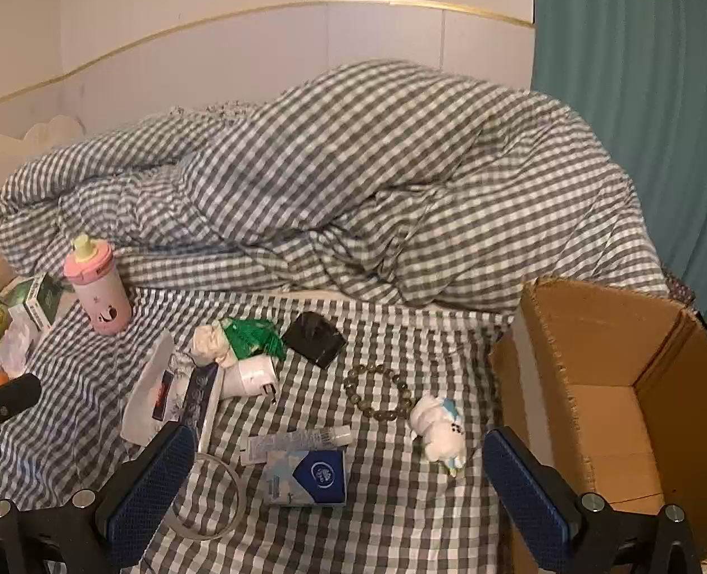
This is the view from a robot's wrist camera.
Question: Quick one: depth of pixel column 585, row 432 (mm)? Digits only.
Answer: 301

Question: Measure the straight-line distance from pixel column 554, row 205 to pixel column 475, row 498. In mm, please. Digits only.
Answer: 363

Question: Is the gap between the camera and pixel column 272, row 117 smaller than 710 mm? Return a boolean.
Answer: true

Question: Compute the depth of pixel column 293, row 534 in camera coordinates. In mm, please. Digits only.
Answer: 242

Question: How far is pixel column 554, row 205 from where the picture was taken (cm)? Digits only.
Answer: 39.4

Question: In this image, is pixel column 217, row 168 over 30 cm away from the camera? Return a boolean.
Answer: true

